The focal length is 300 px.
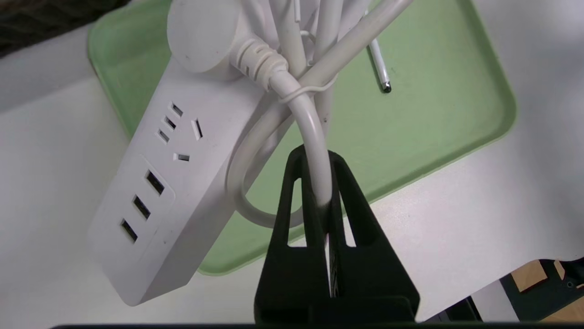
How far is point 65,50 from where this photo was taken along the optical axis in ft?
0.92

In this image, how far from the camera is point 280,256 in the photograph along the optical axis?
101 mm

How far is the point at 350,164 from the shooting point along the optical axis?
30.3 centimetres

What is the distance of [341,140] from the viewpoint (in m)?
0.30

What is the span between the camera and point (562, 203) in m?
0.33

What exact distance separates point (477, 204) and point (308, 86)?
285 millimetres

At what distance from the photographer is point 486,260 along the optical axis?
31.7cm

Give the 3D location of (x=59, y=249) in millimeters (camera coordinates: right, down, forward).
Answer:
(-216, 78, 272)

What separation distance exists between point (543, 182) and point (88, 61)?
1.627 feet

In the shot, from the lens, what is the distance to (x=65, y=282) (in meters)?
0.27

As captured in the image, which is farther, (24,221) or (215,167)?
(24,221)

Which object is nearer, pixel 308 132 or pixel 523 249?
pixel 308 132

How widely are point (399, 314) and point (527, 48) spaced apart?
1.285ft

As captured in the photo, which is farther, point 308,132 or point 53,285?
point 53,285

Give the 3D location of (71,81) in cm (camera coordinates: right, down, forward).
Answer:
(-21.0, -8.1, 27.8)

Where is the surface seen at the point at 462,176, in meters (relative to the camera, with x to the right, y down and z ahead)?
(0.186, 0.011, 0.318)

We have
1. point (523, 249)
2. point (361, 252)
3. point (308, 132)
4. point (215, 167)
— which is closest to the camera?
point (361, 252)

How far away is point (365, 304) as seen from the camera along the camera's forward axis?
0.261 feet

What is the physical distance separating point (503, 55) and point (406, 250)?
246 mm

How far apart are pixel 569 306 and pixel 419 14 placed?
1.547ft

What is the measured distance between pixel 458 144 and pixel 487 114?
49mm

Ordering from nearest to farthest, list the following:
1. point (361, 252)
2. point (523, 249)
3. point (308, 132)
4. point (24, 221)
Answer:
point (361, 252)
point (308, 132)
point (24, 221)
point (523, 249)

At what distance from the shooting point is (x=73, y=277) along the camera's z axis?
0.27 meters
